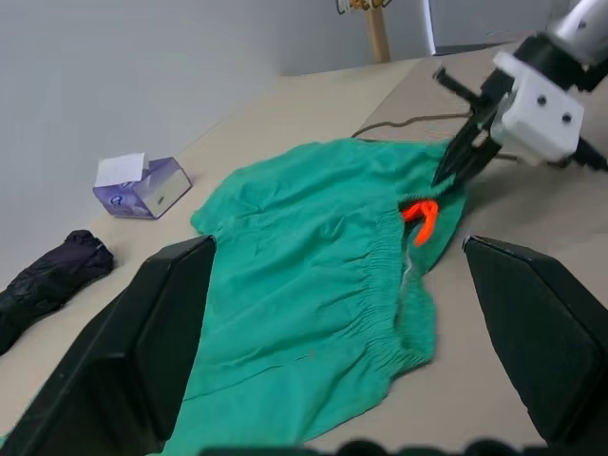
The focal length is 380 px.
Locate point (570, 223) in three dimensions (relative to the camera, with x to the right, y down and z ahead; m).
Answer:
(0.214, -0.003, 0.289)

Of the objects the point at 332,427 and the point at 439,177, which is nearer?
the point at 332,427

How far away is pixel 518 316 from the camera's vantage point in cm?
7.9

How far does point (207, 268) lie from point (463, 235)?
0.282m

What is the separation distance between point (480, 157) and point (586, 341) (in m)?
0.278

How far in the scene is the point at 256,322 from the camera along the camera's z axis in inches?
11.86

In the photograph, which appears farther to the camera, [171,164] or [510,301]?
[171,164]

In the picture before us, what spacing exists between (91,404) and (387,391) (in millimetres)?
218

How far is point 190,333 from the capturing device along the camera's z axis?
0.271ft

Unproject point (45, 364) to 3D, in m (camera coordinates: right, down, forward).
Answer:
(-0.271, 0.145, 0.388)

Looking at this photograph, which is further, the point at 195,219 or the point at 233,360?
the point at 195,219

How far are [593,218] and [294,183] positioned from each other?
302 millimetres

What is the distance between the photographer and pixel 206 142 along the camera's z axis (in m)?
0.764

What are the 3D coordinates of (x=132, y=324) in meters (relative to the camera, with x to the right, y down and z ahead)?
(-0.029, 0.016, 0.063)

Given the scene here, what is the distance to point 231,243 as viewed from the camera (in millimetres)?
406

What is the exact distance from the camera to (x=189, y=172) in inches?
26.17

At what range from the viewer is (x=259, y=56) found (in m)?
0.879

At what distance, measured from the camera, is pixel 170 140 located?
74.1 cm

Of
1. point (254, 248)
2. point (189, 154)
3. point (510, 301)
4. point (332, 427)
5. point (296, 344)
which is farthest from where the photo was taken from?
point (189, 154)

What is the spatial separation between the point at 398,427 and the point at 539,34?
0.970 ft

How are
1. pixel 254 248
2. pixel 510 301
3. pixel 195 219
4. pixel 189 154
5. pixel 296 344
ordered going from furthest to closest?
1. pixel 189 154
2. pixel 195 219
3. pixel 254 248
4. pixel 296 344
5. pixel 510 301

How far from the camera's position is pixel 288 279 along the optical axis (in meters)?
0.333
